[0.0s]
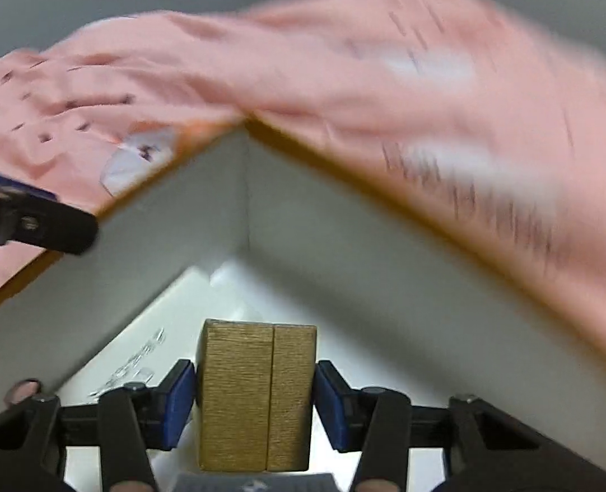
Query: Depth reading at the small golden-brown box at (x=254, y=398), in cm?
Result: 12.4 cm.
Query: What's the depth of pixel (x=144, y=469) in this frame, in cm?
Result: 5.8 cm.
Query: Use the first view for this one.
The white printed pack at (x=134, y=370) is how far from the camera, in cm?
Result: 20.3 cm.
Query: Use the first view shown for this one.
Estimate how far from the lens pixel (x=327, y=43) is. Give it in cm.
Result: 41.5 cm.
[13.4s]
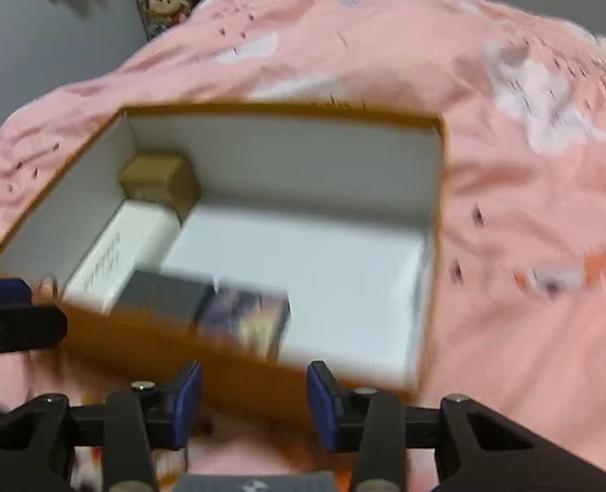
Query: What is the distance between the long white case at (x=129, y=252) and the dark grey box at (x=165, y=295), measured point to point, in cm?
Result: 7.0 cm.
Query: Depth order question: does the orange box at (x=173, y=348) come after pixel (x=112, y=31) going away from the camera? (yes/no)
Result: No.
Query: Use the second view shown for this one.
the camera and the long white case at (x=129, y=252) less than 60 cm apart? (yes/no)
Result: Yes.
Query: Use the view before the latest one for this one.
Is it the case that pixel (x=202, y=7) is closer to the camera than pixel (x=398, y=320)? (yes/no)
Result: No.
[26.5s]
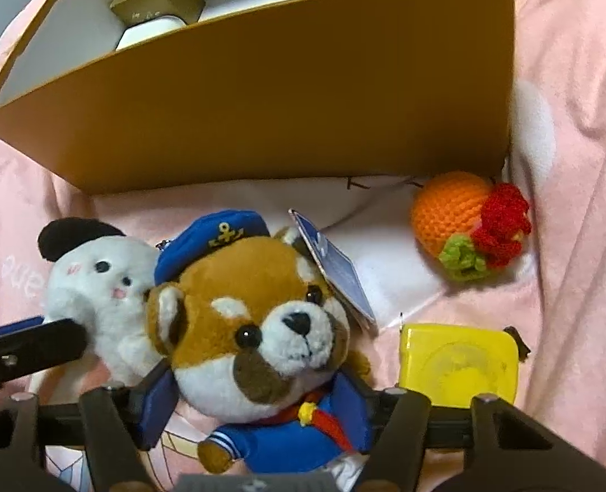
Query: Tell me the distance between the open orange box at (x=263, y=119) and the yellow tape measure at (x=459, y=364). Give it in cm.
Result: 13.8 cm.
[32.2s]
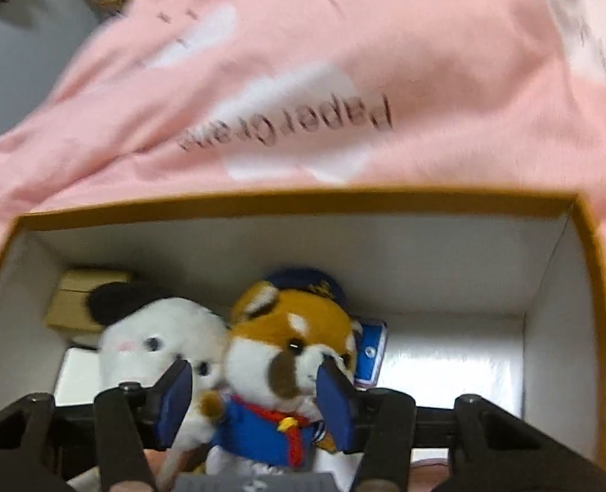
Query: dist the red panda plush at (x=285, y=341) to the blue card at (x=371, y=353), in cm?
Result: 6.4 cm.
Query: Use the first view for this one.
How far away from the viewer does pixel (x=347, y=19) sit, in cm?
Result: 48.1 cm.
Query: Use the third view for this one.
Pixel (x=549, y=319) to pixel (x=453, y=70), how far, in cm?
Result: 10.4 cm.
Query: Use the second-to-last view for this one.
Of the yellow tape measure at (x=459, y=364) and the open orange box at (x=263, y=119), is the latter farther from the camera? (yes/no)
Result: Yes.
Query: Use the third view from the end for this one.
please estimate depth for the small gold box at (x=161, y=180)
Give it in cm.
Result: 36.8 cm.
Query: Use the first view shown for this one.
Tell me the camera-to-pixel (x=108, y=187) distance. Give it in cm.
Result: 28.6 cm.
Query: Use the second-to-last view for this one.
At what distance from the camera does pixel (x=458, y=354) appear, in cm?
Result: 16.3 cm.
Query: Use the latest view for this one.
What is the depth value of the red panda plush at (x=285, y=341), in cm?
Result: 18.8 cm.
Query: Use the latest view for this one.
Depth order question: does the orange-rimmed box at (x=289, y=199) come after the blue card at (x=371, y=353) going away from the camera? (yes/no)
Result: No.
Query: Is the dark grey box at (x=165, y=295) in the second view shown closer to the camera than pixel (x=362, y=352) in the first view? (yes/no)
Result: No.
